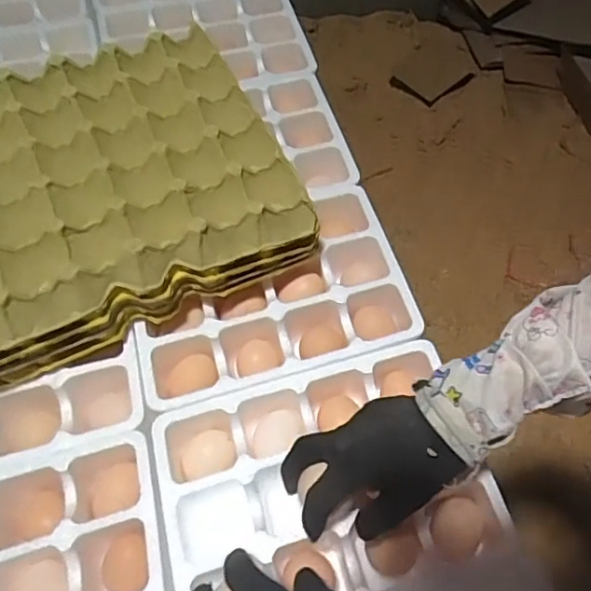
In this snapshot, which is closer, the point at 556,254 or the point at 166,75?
the point at 166,75

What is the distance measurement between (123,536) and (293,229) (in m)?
0.276

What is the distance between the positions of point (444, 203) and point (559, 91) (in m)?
0.640

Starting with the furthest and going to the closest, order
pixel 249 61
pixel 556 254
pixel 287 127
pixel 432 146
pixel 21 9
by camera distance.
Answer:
pixel 432 146, pixel 556 254, pixel 21 9, pixel 249 61, pixel 287 127

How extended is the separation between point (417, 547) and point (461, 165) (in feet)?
4.774

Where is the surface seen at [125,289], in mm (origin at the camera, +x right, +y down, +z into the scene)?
(-134, -5, 477)

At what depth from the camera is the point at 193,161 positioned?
0.538m

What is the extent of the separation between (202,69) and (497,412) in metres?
0.446

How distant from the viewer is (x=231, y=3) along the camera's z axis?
0.789m

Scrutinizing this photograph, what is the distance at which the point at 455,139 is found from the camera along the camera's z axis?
1.748 m

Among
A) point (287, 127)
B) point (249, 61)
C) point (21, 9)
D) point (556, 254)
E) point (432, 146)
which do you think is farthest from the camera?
point (432, 146)

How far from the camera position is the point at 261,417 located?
20.39 inches

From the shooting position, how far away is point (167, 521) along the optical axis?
43.4cm

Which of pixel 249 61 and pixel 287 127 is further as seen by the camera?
pixel 249 61

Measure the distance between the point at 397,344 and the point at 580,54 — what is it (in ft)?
6.065

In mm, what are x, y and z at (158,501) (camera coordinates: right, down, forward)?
(-99, 153, 440)

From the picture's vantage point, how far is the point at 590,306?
1.124 feet

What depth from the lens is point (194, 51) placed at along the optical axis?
60.3 centimetres

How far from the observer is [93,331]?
48.9 cm

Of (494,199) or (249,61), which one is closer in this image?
(249,61)

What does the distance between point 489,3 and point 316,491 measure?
78.21 inches

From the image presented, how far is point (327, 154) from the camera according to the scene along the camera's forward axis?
24.57 inches

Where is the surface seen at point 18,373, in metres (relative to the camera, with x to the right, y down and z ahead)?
(-0.220, 0.062, 0.491)
